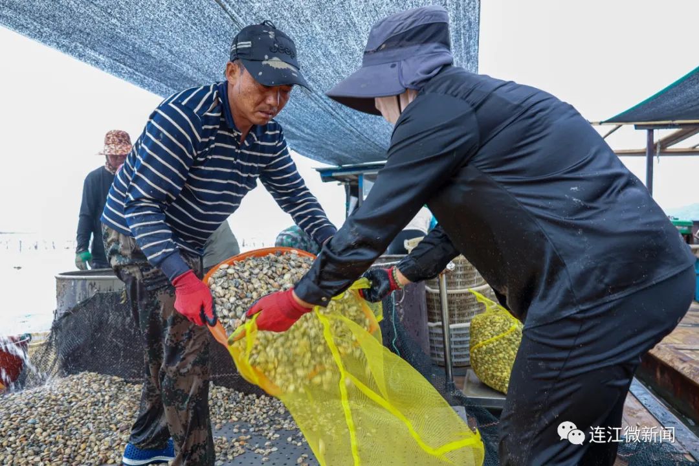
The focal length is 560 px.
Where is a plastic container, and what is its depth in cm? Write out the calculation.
Position in the image: (256, 254)
Edge pixels: (206, 273), (314, 255)
Size in pixels = sqrt((314 - 206)**2 + (273 - 255)**2) = 109 px
True size ~ 36.6 cm
Depth = focal length * true size / size in pixels = 560 * 36.6 / 109 = 188.0 cm
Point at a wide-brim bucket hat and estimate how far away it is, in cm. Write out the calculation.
Position in the image: (397, 57)
Edge pixels: (342, 103), (447, 15)
Size in pixels = sqrt((447 - 342)**2 + (103 - 15)**2) = 137 px
True size ~ 32.7 cm
Depth = focal length * true size / size in pixels = 560 * 32.7 / 137 = 133.7 cm
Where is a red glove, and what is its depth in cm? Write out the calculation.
Position in the image: (277, 310)
Edge pixels: (247, 316), (311, 307)
Size in pixels = sqrt((311 - 247)**2 + (316 - 307)**2) = 65 px
True size ~ 16.6 cm
Depth = focal length * true size / size in pixels = 560 * 16.6 / 65 = 143.0 cm
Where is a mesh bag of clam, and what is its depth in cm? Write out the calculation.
Position in the image: (494, 343)
Edge pixels: (492, 300), (496, 389)
Size in pixels = sqrt((496 - 492)**2 + (389 - 300)**2) = 89 px
True size ~ 40.9 cm
Depth = focal length * true size / size in pixels = 560 * 40.9 / 89 = 257.3 cm
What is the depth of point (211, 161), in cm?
173.2
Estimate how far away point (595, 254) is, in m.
1.171
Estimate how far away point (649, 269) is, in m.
1.200
